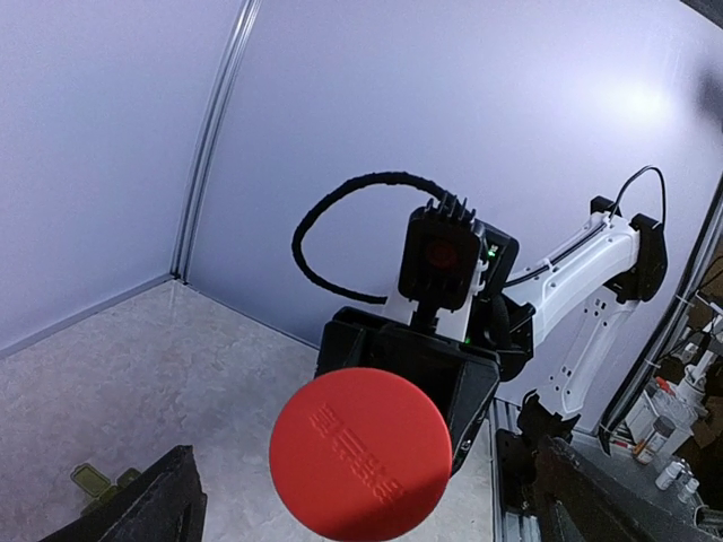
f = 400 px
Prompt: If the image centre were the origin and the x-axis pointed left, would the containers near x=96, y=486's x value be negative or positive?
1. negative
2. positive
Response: 2

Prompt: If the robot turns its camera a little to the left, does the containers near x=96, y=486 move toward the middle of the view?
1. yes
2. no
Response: 1

